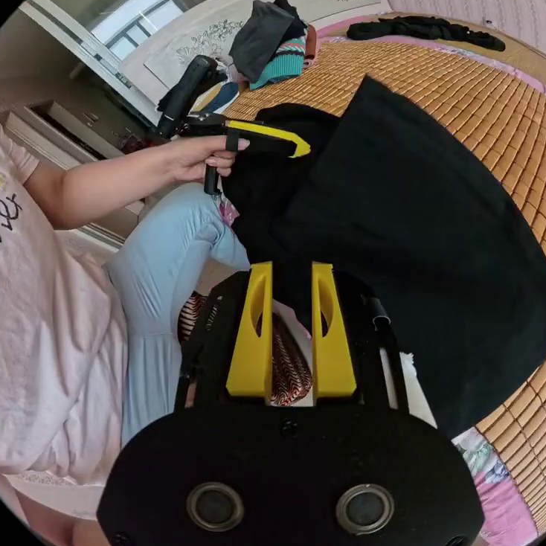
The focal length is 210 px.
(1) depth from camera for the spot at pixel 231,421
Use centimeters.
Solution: 4.8 centimeters.
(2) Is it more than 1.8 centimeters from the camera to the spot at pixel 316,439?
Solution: Yes.
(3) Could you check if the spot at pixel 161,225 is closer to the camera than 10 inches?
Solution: No.
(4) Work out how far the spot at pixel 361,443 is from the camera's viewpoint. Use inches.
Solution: 1.5 inches.
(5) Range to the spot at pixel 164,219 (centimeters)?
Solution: 46.8 centimeters.
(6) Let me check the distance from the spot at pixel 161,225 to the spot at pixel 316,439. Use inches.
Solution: 20.7 inches.
